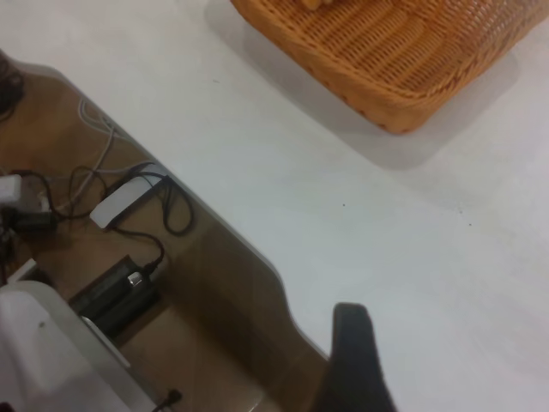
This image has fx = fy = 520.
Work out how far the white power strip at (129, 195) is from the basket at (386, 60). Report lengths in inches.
39.9 in

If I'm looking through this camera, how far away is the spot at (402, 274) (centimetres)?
42.6 cm

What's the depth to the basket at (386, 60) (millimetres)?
509 mm

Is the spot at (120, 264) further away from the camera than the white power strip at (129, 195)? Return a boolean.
false

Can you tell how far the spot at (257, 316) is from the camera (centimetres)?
125.3 cm

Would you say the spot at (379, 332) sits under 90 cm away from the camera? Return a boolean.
true

